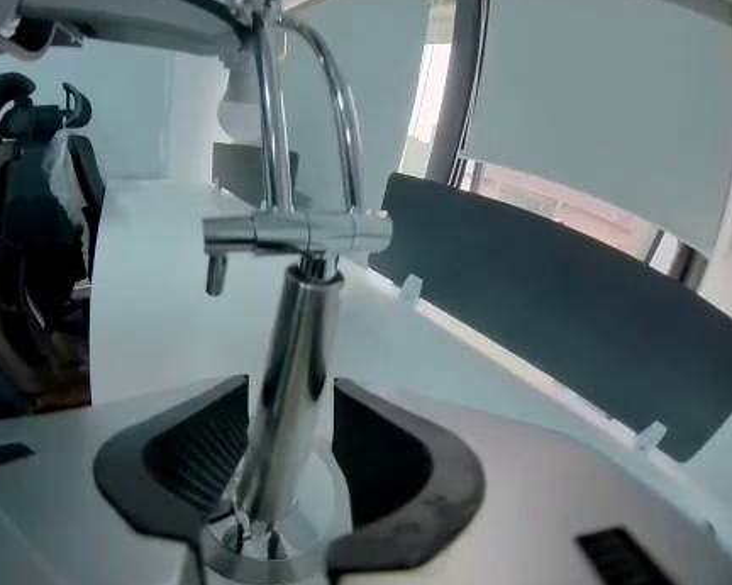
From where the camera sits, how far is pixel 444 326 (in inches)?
21.61

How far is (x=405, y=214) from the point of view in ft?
1.773

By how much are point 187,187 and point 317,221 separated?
1446mm

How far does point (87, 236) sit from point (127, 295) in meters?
0.951

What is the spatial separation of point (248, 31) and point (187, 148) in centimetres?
165.3

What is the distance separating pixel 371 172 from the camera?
0.771m

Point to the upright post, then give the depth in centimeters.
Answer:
(290,373), 9.8 centimeters

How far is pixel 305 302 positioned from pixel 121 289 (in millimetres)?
473

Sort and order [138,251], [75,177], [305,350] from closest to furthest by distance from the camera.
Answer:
[305,350], [138,251], [75,177]

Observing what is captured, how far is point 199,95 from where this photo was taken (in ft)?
3.358

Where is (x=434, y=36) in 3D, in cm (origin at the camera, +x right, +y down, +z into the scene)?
(25.6, -73.4, 55.9)

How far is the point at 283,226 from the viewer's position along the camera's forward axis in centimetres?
7.8

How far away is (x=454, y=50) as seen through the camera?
57.6 centimetres

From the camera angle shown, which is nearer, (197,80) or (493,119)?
(493,119)

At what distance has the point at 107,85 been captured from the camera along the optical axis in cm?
63.0

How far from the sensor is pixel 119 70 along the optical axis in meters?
0.632

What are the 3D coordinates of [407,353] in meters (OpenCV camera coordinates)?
(0.071, 0.103, 0.444)

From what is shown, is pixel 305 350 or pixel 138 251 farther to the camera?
pixel 138 251

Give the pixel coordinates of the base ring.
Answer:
[260, 555]

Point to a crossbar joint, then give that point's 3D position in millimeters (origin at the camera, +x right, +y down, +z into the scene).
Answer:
[293, 233], at (-23, -19, 80)
